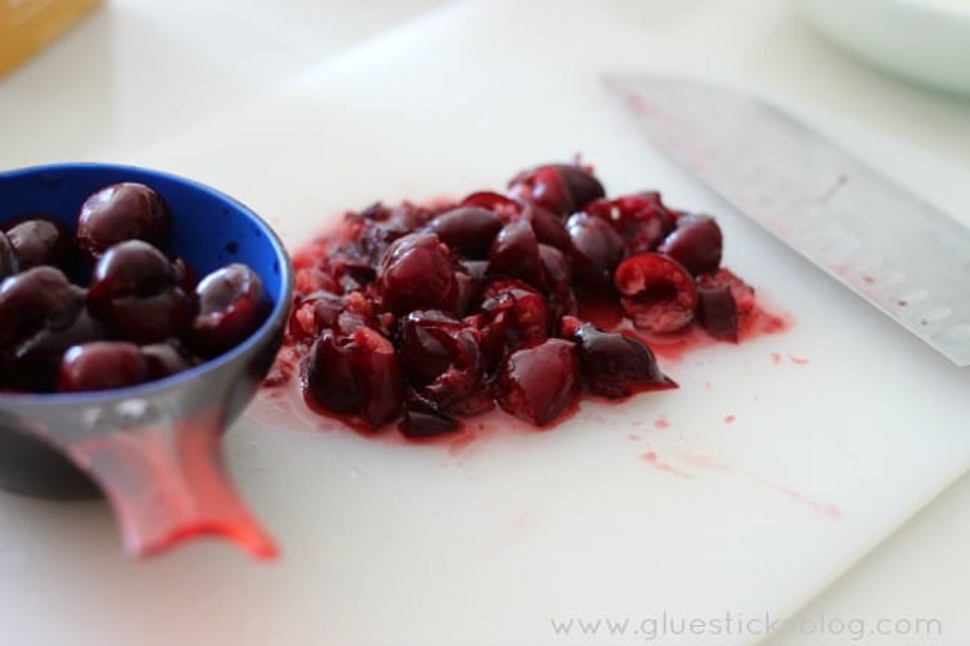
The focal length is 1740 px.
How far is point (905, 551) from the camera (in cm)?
36.6
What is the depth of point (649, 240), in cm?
42.4
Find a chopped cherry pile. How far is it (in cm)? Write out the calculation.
Location: (500, 303)
Edges: (290, 339), (728, 272)
Apparent size = √((728 - 290)² + (339 - 272)²) = 443 px
Actual size ≈ 9.9 cm
Distance = focal length × actual size / apparent size = 1740 × 9.9 / 443 = 38.9 cm
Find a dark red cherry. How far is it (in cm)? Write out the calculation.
Location: (614, 361)
Edges: (563, 331), (675, 387)
Apparent size = √((675 - 563)² + (387 - 331)²) = 125 px
Actual size ≈ 2.7 cm
Distance = focal length × actual size / apparent size = 1740 × 2.7 / 125 = 37.6 cm
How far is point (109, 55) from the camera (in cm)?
50.9
